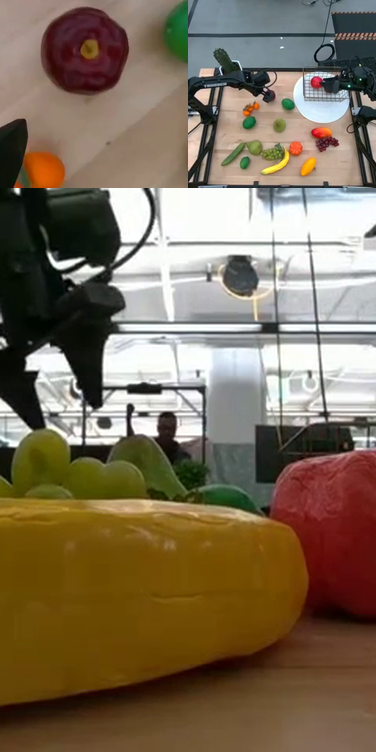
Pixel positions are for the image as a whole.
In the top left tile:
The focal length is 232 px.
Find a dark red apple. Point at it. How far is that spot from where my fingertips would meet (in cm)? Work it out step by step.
Where the fingertips would meet: at (109, 130), depth: about 11.0 cm
Dark red apple: at (85, 50), depth: about 15.1 cm
Ahead = object depth - fingertip depth = 15.1 - 11.0 = 4.1 cm
Right of the fingertips: about -1.2 cm
Down from the fingertips: about -4.5 cm
Total distance = sqrt(ahead^2 + right^2 + down^2) = sqrt(4.1^2 + (-1.2)^2 + (-4.5)^2) = 6.2 cm
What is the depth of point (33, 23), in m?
0.219
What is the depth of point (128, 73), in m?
0.239
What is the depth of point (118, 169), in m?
0.243
